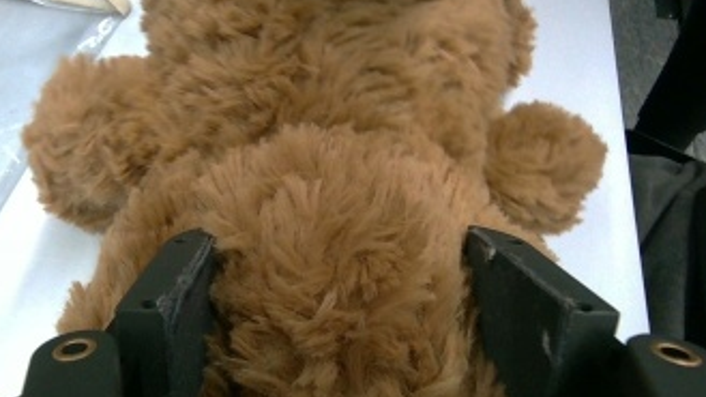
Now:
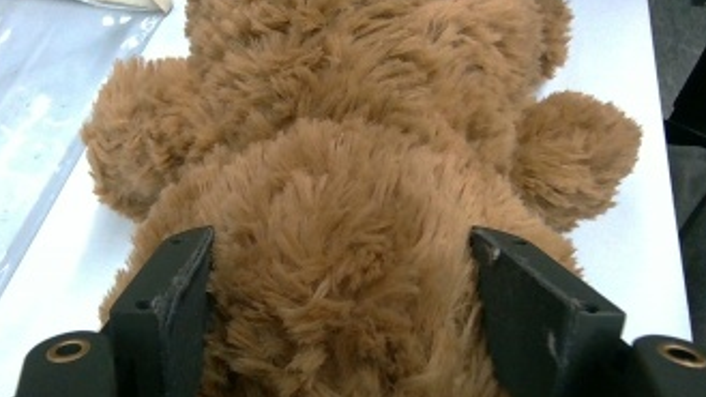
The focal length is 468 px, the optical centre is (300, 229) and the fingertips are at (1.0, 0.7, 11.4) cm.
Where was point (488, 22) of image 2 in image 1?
[464, 34]
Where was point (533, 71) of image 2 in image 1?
[502, 83]
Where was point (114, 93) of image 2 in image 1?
[61, 93]
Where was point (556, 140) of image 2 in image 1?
[517, 150]
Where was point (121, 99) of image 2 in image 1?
[69, 101]
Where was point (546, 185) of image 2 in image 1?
[501, 195]
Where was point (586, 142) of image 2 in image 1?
[548, 154]
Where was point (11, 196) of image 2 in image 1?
out of view
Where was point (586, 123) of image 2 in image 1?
[550, 135]
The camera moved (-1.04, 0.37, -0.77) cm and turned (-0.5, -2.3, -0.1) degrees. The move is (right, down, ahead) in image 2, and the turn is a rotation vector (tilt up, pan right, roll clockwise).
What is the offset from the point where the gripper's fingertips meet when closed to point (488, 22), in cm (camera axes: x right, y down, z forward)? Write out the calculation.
Same point in image 1: (464, 34)
Lens distortion: small
Corrected for the turn = (464, 34) rotated by (0.5, 2.3, 0.1) degrees = (486, 26)
Disparity in y = 26 − 22 = 4 px, too small to triangulate
Depth ≈ 13.3 cm
Right of the camera = (x − centre x) × depth / focal length = (488 − 300) × 13.3 / 468 = 5.3 cm
Down from the camera = (y − centre y) × depth / focal length = (22 − 229) × 13.3 / 468 = -5.9 cm
Offset = (right, down, depth) − fingertips = (5.3, -5.9, 13.3) − (1.0, 0.7, 11.4) = (4.3, -6.6, 1.9) cm
Between the fingers? no
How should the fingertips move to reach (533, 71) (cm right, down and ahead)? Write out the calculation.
Same point in image 1: (502, 83)
Lens distortion: small
Corrected for the turn = (502, 83) rotated by (0.5, 2.3, 0.1) degrees = (526, 76)
Disparity in x = 526 − 533 = -7 px, too small to triangulate
Depth ≈ 15.4 cm
Right of the camera = (x − centre x) × depth / focal length = (533 − 300) × 15.4 / 468 = 7.7 cm
Down from the camera = (y − centre y) × depth / focal length = (71 − 229) × 15.4 / 468 = -5.2 cm
Offset = (right, down, depth) − fingertips = (7.7, -5.2, 15.4) − (1.0, 0.7, 11.4) = (6.7, -5.9, 4.0) cm
Between the fingers? no
